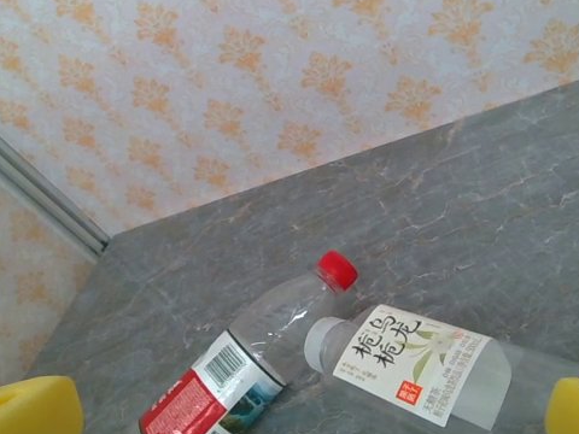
**Question:** Need the closer of the spot at pixel (290, 158) and the spot at pixel (551, 59) to the camera.
**Answer:** The spot at pixel (551, 59)

**Question:** Need the closer of the spot at pixel (54, 122) and the spot at pixel (113, 34) to the camera.
**Answer:** The spot at pixel (113, 34)

**Question:** Need the closer of the spot at pixel (194, 370) and the spot at pixel (50, 109) to the camera.
**Answer:** The spot at pixel (194, 370)

**Question:** The spot at pixel (139, 144) is how far from the camera?
**Answer:** ~0.639 m

